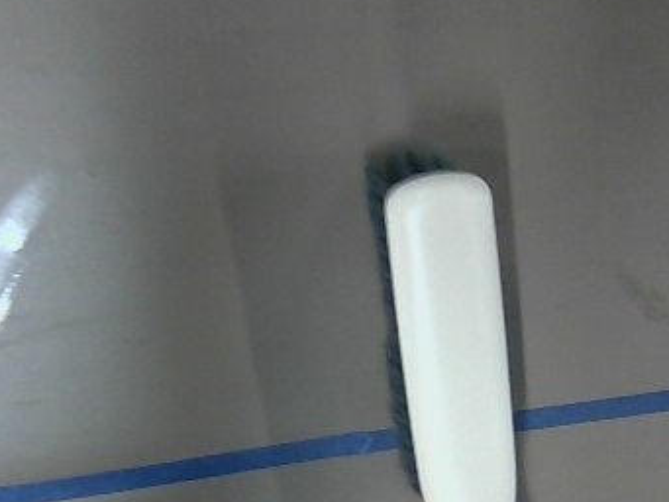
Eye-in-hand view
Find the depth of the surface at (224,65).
Roughly 352 mm from the viewpoint.

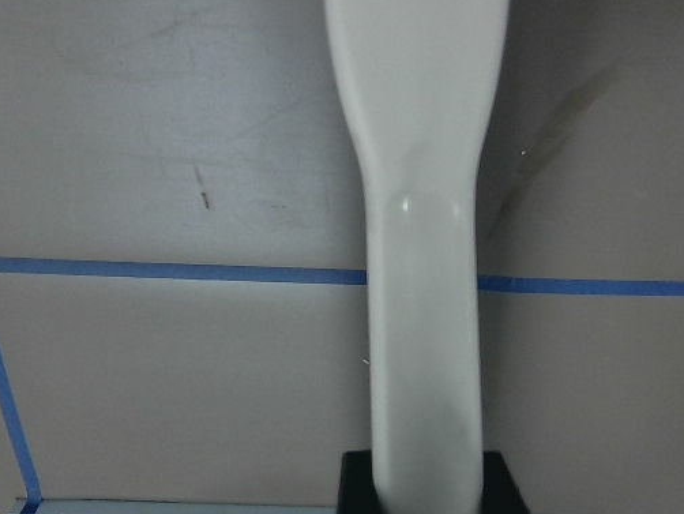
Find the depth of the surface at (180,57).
Roughly 312 mm from the viewpoint.

